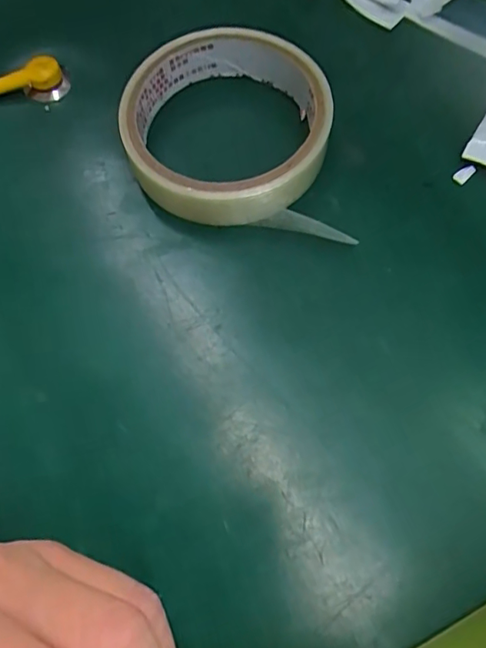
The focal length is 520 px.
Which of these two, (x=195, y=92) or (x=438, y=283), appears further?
(x=195, y=92)

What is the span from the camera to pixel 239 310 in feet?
0.693

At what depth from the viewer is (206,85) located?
259 millimetres

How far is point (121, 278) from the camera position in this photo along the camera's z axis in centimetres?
22.0

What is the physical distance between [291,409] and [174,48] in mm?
170

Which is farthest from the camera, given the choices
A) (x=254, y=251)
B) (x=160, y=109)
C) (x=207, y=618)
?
(x=160, y=109)

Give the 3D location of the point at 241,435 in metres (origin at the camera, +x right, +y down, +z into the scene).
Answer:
(0.000, 0.042, 0.193)

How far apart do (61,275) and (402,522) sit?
0.551ft

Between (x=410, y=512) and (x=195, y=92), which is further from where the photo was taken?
(x=195, y=92)

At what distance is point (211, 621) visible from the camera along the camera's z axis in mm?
169

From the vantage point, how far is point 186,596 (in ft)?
0.563

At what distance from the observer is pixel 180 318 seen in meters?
0.212

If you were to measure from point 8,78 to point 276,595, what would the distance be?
25.1 centimetres

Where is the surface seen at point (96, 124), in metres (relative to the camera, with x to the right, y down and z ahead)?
(-0.073, -0.100, 0.257)

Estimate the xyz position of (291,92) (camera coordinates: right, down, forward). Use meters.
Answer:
(0.023, -0.112, 0.249)

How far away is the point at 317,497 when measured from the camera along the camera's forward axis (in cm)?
18.4

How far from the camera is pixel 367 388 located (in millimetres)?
197

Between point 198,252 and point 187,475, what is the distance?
0.093 m

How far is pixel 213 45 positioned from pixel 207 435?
0.586 feet

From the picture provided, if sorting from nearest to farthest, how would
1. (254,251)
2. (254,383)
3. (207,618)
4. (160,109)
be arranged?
(207,618), (254,383), (254,251), (160,109)

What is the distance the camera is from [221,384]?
0.201m

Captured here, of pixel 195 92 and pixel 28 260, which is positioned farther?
pixel 195 92
